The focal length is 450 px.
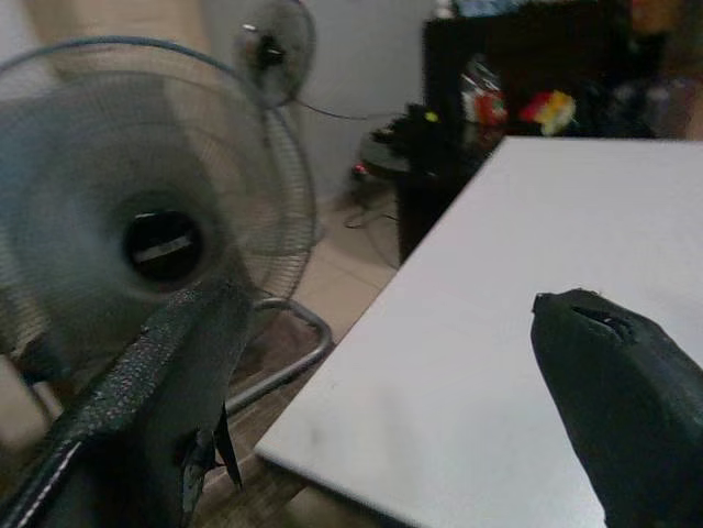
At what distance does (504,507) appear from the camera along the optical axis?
0.694ft

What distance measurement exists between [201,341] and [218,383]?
11mm

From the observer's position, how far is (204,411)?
0.244ft

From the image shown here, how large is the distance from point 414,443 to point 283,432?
0.085 meters

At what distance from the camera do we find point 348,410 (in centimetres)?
28.7

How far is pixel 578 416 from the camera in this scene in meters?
0.082

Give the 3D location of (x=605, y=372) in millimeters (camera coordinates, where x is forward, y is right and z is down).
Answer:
(74, 42, 18)

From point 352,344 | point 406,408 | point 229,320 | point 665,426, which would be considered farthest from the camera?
point 352,344

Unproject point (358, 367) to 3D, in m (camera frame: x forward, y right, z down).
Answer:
(0.322, 0.003, 0.075)

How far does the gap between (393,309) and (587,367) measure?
30.0 cm

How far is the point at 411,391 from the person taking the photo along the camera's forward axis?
290 mm

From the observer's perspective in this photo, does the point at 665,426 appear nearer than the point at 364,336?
Yes

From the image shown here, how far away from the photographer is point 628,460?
0.226ft

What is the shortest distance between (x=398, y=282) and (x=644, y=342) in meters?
0.343

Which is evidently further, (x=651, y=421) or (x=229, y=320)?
(x=229, y=320)

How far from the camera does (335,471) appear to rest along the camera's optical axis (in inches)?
9.91

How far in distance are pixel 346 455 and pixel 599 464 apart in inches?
8.03

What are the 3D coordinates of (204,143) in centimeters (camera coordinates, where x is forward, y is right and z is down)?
(49.9, -16.7, -13.4)

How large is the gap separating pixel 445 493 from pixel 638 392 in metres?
0.185

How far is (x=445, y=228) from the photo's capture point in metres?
0.491

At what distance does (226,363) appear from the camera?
0.086 m

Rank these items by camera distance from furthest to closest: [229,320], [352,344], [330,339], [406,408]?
[330,339], [352,344], [406,408], [229,320]

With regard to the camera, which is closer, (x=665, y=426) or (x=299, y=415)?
(x=665, y=426)
